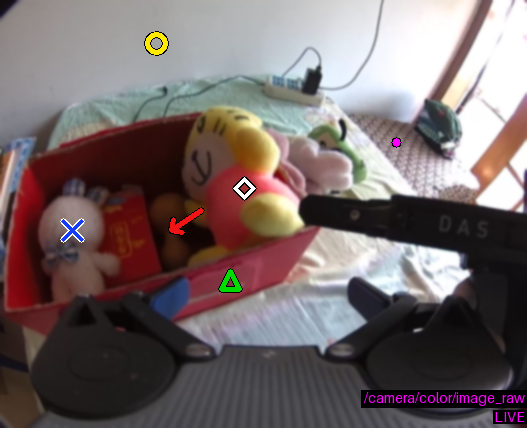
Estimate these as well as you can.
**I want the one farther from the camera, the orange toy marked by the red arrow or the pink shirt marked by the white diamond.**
Probably the orange toy.

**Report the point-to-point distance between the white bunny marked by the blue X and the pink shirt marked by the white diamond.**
It's about 169 millimetres.

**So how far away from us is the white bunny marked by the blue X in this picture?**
That's 171 millimetres.

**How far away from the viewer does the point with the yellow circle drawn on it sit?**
444 millimetres, roughly.

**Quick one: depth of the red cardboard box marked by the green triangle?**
I'd estimate 211 millimetres.

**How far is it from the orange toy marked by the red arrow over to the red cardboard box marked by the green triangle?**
Best guess: 113 millimetres.

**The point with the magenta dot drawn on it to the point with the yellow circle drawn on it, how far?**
Close to 937 millimetres.

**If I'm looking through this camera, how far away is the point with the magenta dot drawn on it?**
Estimated at 895 millimetres.

